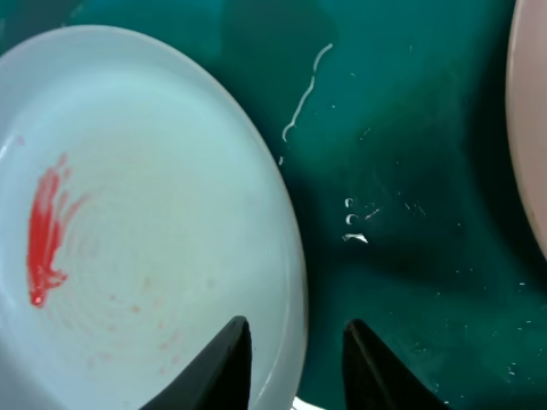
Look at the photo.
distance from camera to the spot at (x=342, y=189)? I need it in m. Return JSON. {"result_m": 0.13}
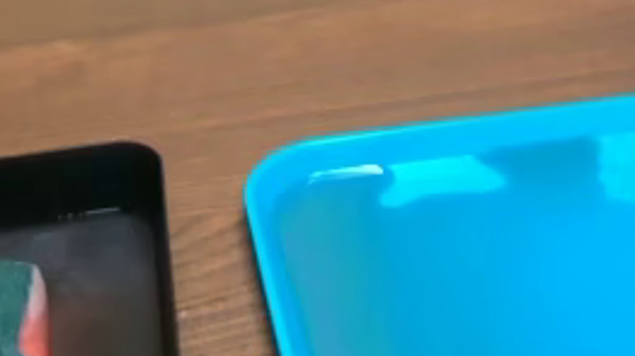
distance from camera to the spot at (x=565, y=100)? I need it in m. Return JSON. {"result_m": 0.48}
